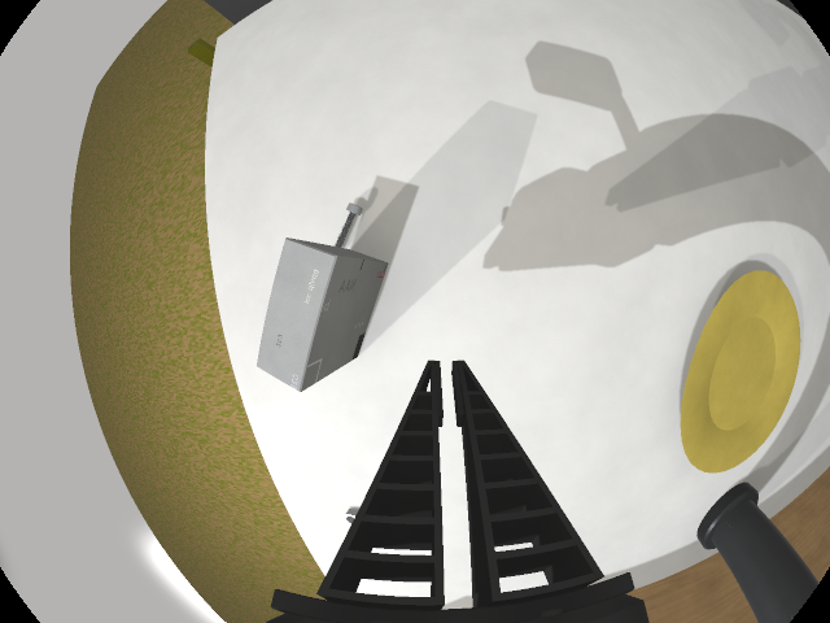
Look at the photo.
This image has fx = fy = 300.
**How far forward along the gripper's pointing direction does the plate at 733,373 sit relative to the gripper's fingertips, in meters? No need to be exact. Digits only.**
0.01

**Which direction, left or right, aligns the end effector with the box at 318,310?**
left

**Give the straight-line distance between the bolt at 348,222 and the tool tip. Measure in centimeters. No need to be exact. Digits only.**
13

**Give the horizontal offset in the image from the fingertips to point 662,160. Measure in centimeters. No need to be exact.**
17 to the right

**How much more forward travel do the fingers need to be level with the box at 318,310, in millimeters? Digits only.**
16

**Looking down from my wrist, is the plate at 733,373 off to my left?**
No.

